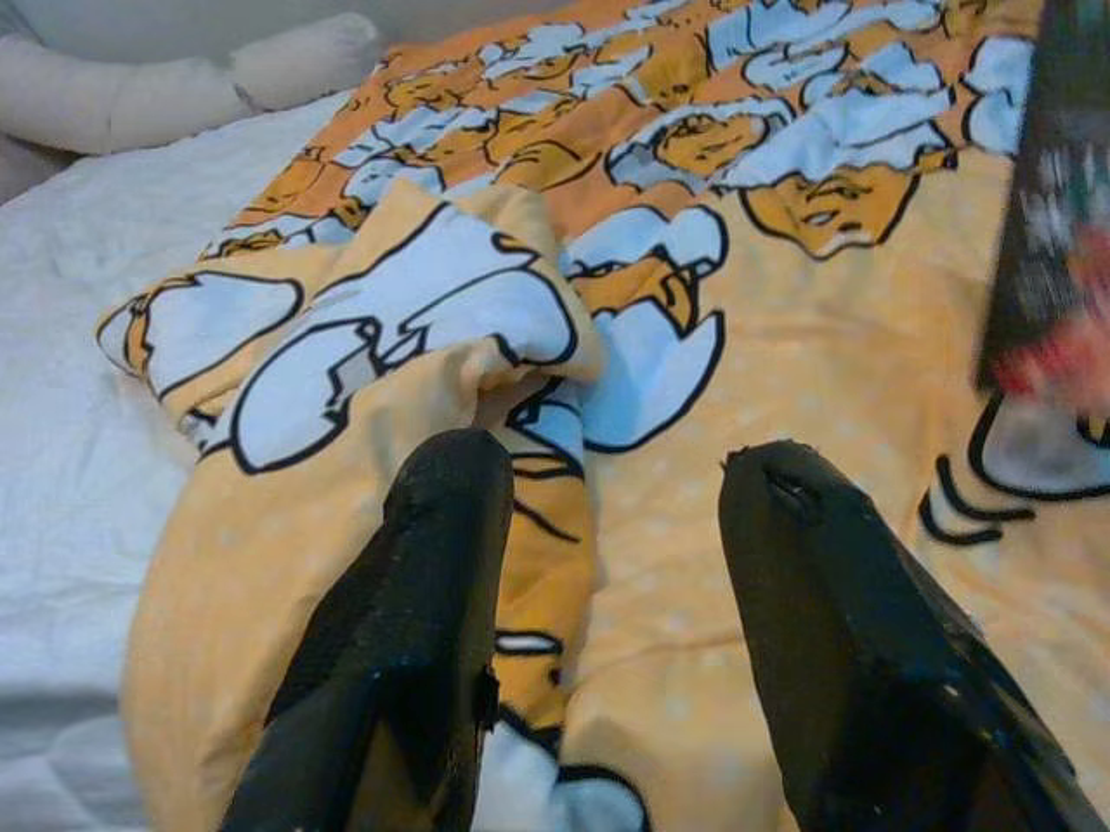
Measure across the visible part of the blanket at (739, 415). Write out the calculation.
True span ≈ 48.2 cm
Endpoints: (170, 415), (1074, 415)
Span in the image = 1074 − 170 = 904 px
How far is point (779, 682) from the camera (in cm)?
8.2
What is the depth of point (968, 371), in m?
0.33
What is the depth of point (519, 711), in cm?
25.0
